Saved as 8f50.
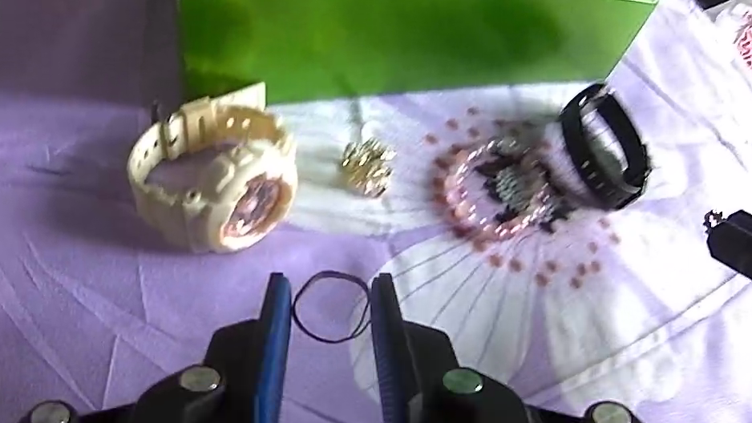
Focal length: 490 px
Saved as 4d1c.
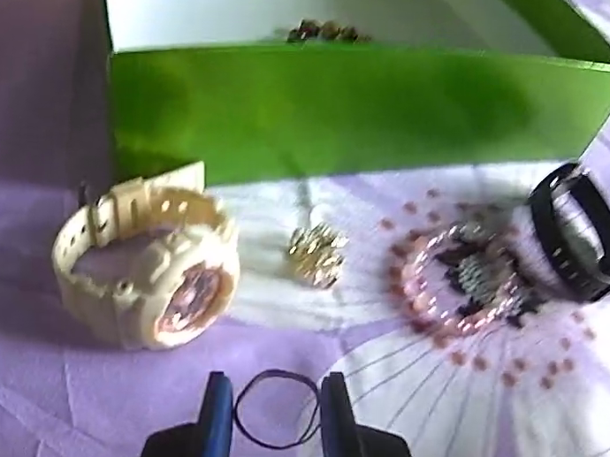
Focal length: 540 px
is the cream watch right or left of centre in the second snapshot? left
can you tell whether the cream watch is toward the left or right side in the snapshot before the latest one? left
